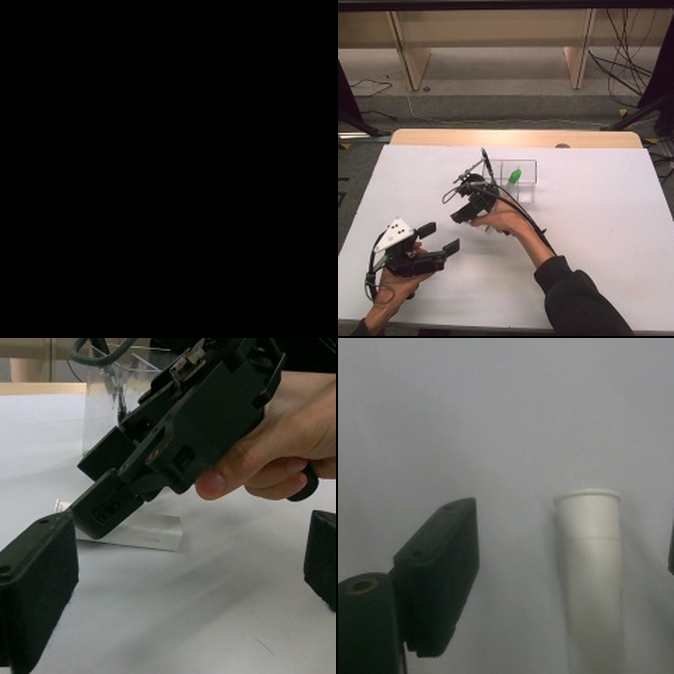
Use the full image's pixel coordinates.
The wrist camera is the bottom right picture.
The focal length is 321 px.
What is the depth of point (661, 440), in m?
0.145
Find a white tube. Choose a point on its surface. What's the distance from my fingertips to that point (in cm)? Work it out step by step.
Where the fingertips would meet: pixel (570, 521), depth ≈ 11.2 cm
White tube: pixel (592, 564), depth ≈ 11.2 cm
Ahead = object depth - fingertip depth = 11.2 - 11.2 = 0.0 cm
Right of the fingertips ≈ 0.8 cm
Down from the fingertips ≈ 1.5 cm
Total distance = √(ahead² + right² + down²) = √(0.0² + 0.8² + 1.5²) = 1.7 cm
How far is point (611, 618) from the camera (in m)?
0.108
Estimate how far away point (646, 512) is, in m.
0.137
